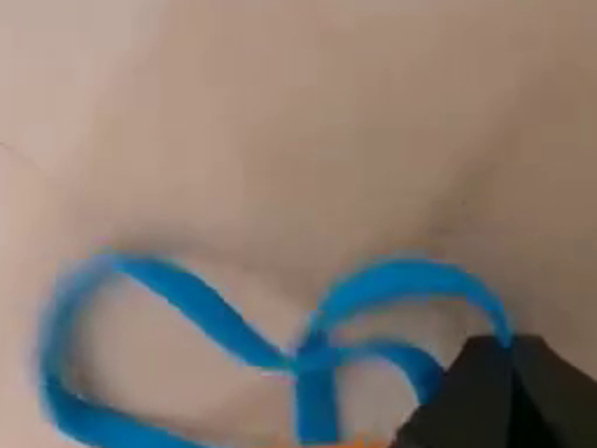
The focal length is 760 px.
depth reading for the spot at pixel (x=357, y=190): 10.8 cm.
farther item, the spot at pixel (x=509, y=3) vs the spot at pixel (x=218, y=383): The spot at pixel (x=218, y=383).
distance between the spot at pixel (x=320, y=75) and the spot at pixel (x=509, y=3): 2.7 cm.
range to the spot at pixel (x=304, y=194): 11.1 cm.
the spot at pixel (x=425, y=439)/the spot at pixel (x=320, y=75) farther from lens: The spot at pixel (x=320, y=75).
